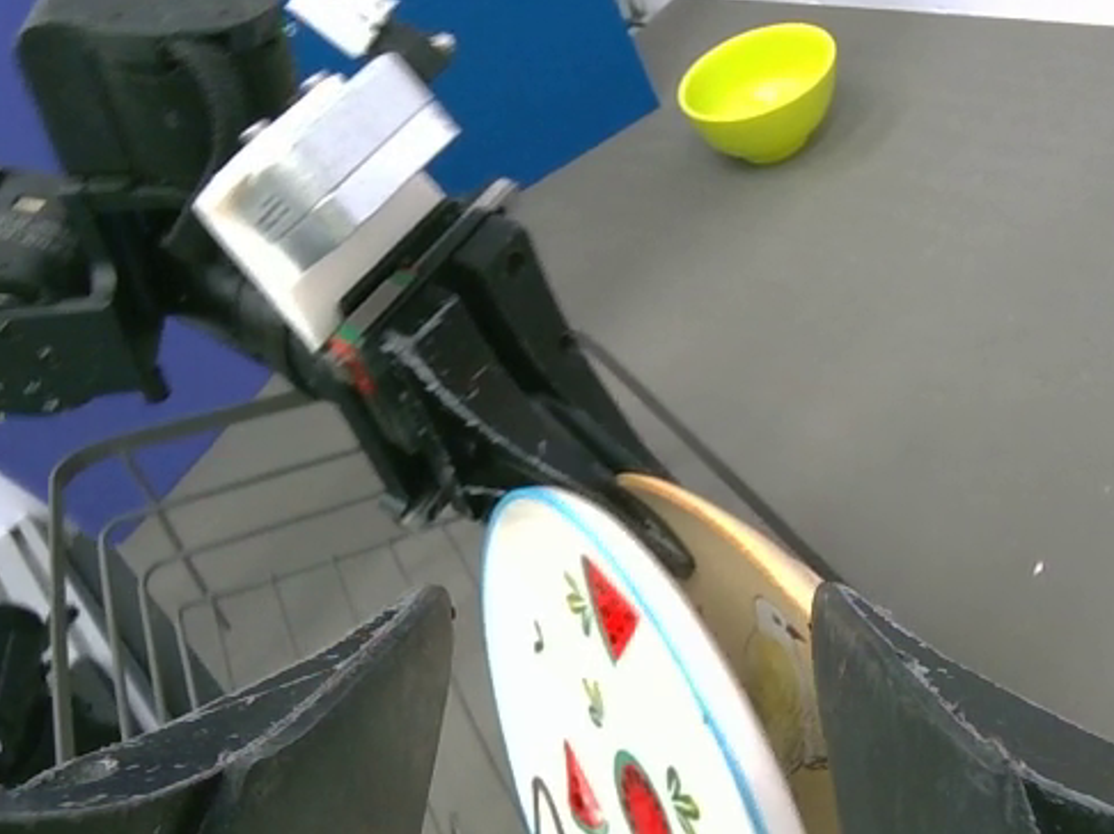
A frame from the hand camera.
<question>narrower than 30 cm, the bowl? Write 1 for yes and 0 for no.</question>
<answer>1</answer>
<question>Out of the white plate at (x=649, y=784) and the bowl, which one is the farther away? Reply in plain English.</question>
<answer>The bowl is the farther one.</answer>
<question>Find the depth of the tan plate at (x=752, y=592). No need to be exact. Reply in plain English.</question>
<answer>The camera is 25 cm from the tan plate at (x=752, y=592).</answer>
